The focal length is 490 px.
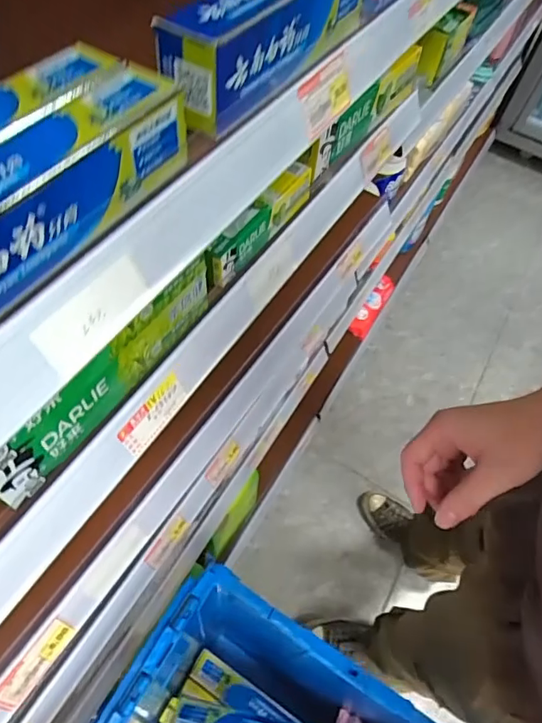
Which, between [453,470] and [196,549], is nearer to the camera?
[453,470]

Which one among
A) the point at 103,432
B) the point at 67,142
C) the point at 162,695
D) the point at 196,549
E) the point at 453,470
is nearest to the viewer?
the point at 67,142

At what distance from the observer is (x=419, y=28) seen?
1.460ft

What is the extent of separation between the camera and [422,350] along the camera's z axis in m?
1.944

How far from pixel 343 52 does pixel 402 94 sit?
0.263m

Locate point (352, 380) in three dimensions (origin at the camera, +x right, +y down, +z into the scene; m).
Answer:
(0.298, 0.067, 1.823)

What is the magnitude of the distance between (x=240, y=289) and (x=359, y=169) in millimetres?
223

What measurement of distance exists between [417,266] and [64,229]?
2.009 meters

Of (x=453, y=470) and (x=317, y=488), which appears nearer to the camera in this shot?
(x=453, y=470)

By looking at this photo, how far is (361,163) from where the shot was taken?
53.8cm

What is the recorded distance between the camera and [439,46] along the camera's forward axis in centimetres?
69.9

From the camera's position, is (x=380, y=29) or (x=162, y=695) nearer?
(x=380, y=29)

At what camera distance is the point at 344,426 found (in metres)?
1.731

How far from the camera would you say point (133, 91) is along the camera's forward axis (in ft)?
0.733

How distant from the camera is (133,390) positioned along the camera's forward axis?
0.362 m

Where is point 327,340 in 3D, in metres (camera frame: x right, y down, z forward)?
(0.135, -0.053, 1.185)

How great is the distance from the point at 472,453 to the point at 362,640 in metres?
1.094

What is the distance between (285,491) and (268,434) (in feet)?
1.761

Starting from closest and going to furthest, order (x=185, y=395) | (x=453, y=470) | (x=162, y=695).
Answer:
(x=185, y=395) < (x=453, y=470) < (x=162, y=695)

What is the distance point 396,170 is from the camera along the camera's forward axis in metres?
0.915

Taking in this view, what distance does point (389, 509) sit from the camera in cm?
151.7

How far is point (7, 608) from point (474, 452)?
35.1 centimetres

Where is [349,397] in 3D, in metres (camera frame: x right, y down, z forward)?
(0.283, 0.127, 1.794)
